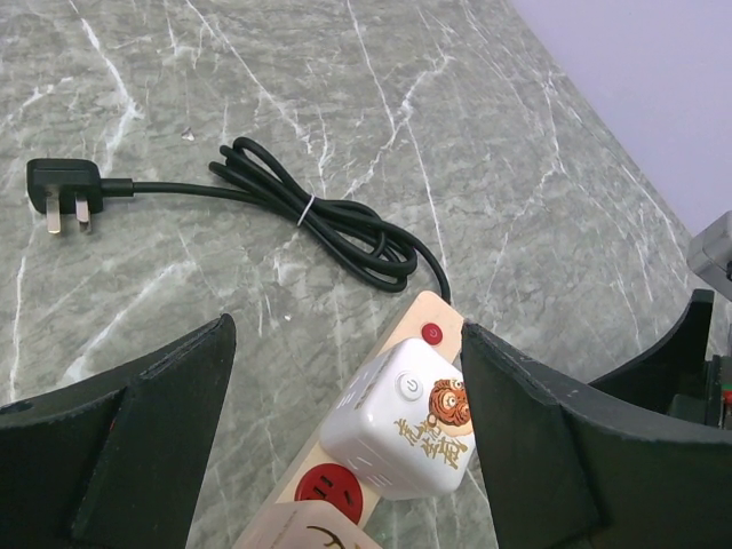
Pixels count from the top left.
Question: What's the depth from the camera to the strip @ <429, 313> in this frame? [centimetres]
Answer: 31.1

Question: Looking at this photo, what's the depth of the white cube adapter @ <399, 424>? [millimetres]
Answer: 195

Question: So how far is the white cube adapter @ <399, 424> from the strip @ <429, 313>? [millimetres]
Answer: 126

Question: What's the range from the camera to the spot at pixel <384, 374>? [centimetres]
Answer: 20.7

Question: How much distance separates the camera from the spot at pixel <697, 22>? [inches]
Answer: 22.3

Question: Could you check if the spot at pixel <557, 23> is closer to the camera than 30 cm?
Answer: No

